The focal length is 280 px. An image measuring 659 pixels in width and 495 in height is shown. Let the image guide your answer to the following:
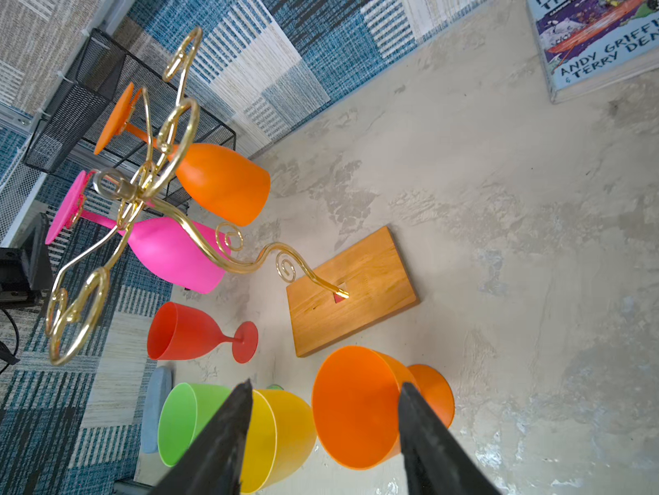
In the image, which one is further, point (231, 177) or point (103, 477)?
point (103, 477)

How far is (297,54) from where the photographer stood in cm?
58.5

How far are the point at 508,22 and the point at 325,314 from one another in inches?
20.93

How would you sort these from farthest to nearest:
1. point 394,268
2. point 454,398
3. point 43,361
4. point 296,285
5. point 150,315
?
point 150,315
point 43,361
point 296,285
point 394,268
point 454,398

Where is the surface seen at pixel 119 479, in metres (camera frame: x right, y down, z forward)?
(-0.508, 0.523, 0.666)

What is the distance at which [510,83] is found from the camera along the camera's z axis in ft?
1.36

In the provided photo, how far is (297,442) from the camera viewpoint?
0.893ft

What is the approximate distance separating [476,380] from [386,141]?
385 millimetres

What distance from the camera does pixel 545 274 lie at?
0.32 m

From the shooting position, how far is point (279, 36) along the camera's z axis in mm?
555

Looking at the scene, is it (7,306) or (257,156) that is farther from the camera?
(257,156)

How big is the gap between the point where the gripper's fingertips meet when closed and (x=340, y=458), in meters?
0.16

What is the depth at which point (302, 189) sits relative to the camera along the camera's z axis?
2.004 feet

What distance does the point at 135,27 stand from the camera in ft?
1.72

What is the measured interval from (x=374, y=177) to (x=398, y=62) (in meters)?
0.25

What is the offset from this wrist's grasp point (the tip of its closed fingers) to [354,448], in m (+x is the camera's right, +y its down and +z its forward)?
(0.023, 0.106, 0.137)

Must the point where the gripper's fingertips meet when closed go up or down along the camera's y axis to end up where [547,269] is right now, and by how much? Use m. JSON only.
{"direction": "up", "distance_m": 0.027}

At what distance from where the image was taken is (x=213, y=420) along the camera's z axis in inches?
2.97

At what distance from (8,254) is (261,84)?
529mm

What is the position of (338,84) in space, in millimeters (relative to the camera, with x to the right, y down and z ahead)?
(21, -354, 642)

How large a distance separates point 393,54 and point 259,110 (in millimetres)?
336

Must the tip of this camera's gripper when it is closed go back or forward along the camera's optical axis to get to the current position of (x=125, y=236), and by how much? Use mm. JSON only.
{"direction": "forward", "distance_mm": 111}

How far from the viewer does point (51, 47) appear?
1.764 feet

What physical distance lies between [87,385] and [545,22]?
3.626 ft

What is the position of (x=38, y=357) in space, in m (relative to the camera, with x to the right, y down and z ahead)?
(-0.646, 0.227, 0.604)

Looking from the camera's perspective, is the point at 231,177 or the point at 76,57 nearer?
the point at 231,177

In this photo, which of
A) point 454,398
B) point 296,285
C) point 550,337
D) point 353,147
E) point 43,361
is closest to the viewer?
point 550,337
